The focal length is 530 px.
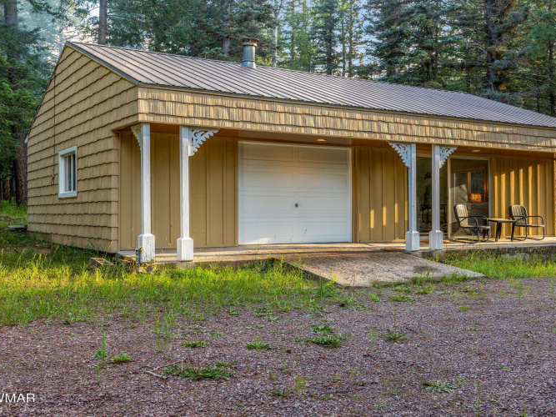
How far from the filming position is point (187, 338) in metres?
3.99

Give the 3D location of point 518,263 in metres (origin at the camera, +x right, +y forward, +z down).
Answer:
(4.12, 8.79, 0.93)

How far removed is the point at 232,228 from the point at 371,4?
63.5ft

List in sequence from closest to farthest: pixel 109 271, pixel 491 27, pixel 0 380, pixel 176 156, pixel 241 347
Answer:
pixel 0 380 < pixel 241 347 < pixel 109 271 < pixel 176 156 < pixel 491 27

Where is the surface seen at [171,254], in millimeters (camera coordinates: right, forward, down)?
(-1511, 7669, 659)

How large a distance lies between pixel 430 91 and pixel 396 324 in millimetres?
9271

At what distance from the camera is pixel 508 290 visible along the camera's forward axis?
619 centimetres

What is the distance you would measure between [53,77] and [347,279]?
7724 millimetres

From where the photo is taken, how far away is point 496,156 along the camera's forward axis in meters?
11.2

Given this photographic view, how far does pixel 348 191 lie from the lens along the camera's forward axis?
10226 mm

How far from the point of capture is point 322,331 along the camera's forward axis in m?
4.21

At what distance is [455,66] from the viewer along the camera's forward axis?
20.3 m

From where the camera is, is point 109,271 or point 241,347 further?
point 109,271

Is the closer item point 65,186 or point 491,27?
point 65,186

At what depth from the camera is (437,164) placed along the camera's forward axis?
881 cm

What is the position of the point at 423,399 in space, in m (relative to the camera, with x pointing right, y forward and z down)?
(0.76, 2.74, 1.00)

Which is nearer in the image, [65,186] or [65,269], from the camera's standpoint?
[65,269]

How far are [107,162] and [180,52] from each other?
1406 centimetres

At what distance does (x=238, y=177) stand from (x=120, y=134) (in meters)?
2.13

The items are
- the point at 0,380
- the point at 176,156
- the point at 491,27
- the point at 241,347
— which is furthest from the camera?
the point at 491,27

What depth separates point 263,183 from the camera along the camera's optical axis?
953cm

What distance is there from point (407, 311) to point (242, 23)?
55.0ft

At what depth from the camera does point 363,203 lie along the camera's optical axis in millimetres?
10275
